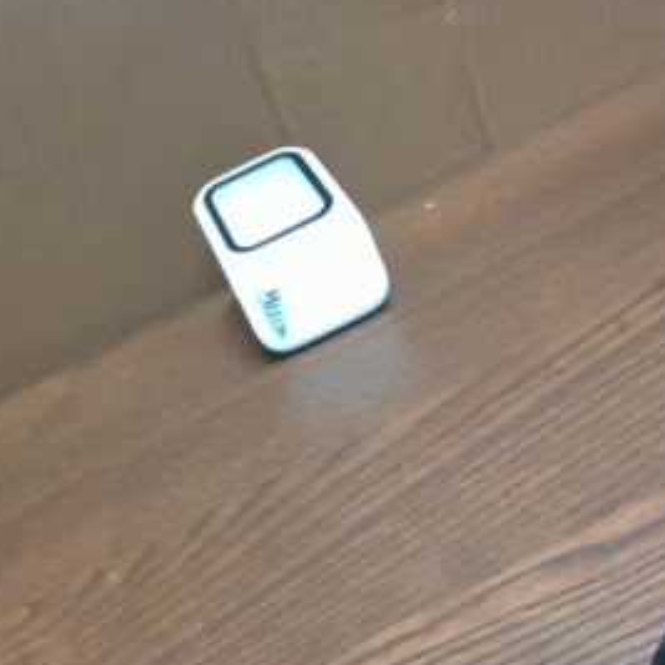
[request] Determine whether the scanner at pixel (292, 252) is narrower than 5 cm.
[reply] no
